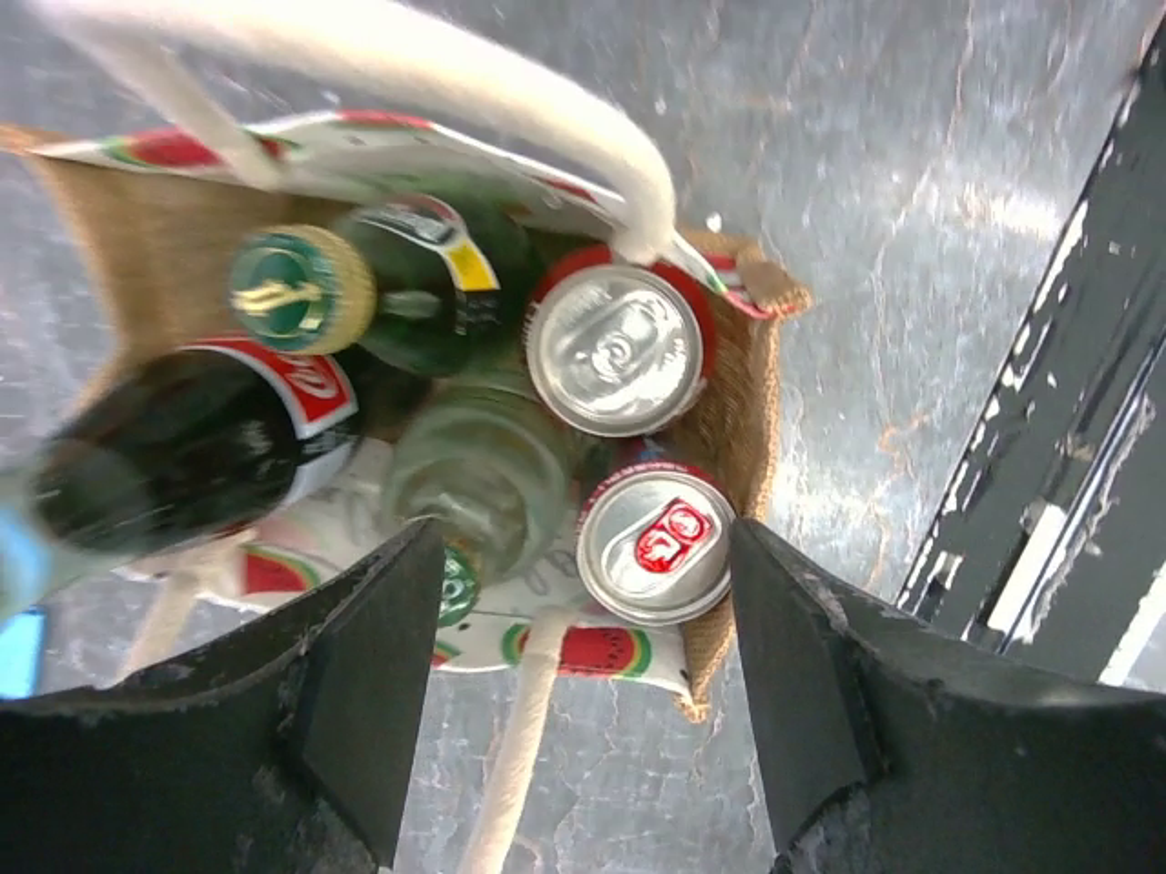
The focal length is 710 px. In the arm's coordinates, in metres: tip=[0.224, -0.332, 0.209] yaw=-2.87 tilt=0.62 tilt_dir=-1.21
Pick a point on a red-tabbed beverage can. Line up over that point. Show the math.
Red-tabbed beverage can: pixel (653, 519)
Spot straight below the gripper: (601, 430)
Gap right in the image ~ 0.016 m
Gap up in the image ~ -0.023 m
Image right, in the arm's axes = (cos(yaw), sin(yaw)) = (cos(-2.87), sin(-2.87)) = (-0.963, -0.268)
Image up, in the arm's axes = (-sin(yaw), cos(yaw)) = (0.268, -0.963)
Move = gap right * image right + gap up * image up = 0.016 * (-0.963, -0.268) + (-0.023) * (0.268, -0.963) = (-0.022, 0.018) m
Goal = tip + move = (0.224, -0.332) + (-0.022, 0.018) = (0.202, -0.314) m
Length of the move = sqrt((-0.022)**2 + 0.018**2) = 0.028 m
Lined up to begin with (within 0.02 m)? 0.028 >= 0.02, so no
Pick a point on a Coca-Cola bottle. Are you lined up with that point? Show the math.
Coca-Cola bottle: pixel (225, 428)
Spot straight below the gripper: (601, 430)
Gap right in the image ~ -0.093 m
Gap up in the image ~ 0.012 m
Image right, in the arm's axes = (cos(yaw), sin(yaw)) = (cos(-2.87), sin(-2.87)) = (-0.963, -0.268)
Image up, in the arm's axes = (-sin(yaw), cos(yaw)) = (0.268, -0.963)
Move = gap right * image right + gap up * image up = -0.093 * (-0.963, -0.268) + 0.012 * (0.268, -0.963) = (0.093, 0.013) m
Goal = tip + move = (0.224, -0.332) + (0.093, 0.013) = (0.317, -0.319) m
Length of the move = sqrt(0.093**2 + 0.013**2) = 0.094 m
Lined up (within 0.02 m)? 0.094 >= 0.02, so no
